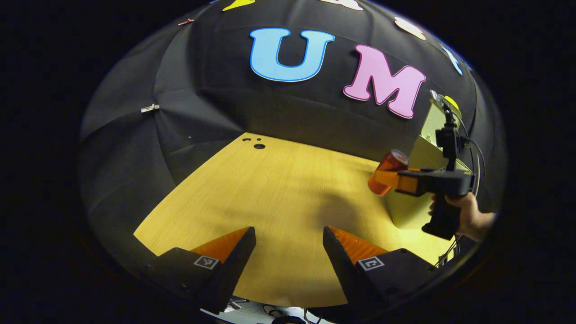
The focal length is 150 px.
Q: Need depth of the desktop at (x=270, y=198) from the camera. In millimetres, please.
A: 393 millimeters
Q: Report the point-to-point distance between the surface at (x=308, y=259) and the desktop at (x=270, y=198). In millimetres, please.
A: 216 millimeters
Q: How much more distant than the surface at (x=277, y=236) is the surface at (x=200, y=131)? In millimetres, please.
A: 333 millimeters
Q: Of the surface at (x=204, y=250) and the surface at (x=391, y=181), which lies nearer to the camera?
A: The surface at (x=204, y=250)
